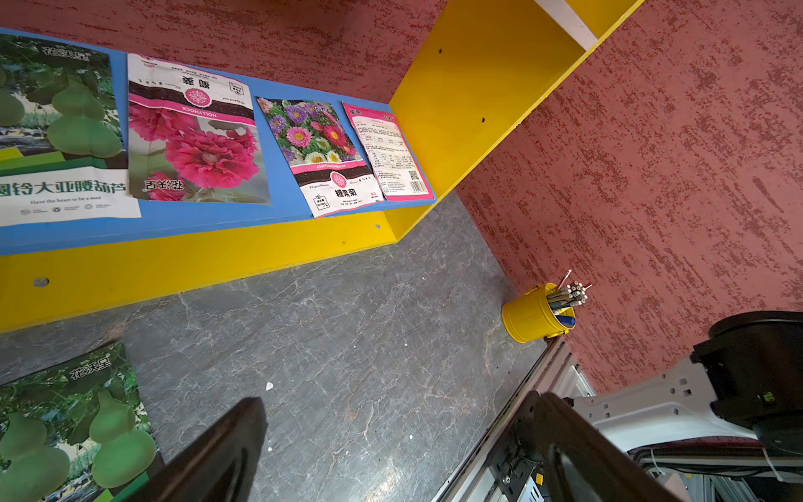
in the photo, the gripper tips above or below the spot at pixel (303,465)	above
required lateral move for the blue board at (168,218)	left
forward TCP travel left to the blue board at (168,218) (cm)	17
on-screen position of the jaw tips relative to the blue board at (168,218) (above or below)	below
